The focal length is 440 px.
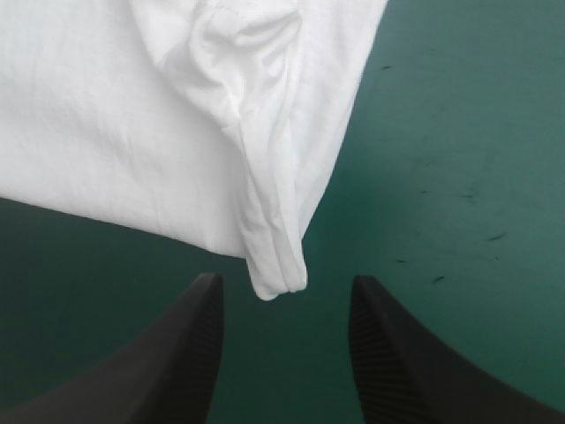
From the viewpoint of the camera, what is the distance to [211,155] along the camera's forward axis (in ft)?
0.652

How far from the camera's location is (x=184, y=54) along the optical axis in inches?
7.29

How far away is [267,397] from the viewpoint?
0.721ft

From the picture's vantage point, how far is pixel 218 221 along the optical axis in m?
0.201

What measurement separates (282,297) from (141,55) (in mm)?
129

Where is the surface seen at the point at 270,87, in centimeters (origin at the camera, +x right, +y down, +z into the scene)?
(-0.5, -4.4, 18.5)

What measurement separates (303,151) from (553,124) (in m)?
0.106

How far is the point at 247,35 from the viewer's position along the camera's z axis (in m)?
0.181

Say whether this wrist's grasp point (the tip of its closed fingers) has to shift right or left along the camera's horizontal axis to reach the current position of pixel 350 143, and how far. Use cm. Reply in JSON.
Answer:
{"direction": "right", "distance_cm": 3.0}

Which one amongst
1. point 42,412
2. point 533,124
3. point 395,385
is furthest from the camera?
point 533,124

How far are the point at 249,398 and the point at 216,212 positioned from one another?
0.320ft

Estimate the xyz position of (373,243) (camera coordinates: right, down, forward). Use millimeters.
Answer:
(43, 24, 202)

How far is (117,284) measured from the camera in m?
0.216

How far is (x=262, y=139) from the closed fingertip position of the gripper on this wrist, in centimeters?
8.2

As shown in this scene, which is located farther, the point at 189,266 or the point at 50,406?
the point at 189,266

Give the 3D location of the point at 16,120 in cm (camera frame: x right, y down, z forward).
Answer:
(-12.3, -3.3, 20.4)

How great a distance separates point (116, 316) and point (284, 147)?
12.2cm

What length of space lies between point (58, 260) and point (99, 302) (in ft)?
0.094

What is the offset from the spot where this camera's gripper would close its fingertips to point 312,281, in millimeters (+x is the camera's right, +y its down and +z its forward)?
(13, 11, 85)

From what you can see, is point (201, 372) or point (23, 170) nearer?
point (201, 372)

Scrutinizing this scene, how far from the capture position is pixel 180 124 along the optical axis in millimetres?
198

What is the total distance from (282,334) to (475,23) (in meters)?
0.164

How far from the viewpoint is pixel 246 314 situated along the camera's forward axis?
0.700 ft

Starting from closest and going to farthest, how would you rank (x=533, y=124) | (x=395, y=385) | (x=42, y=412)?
1. (x=42, y=412)
2. (x=395, y=385)
3. (x=533, y=124)

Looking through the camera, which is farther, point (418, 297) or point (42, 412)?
point (418, 297)

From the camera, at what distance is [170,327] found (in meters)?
0.089

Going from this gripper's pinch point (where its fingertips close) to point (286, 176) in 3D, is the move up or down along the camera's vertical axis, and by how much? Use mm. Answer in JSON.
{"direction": "up", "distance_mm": 39}
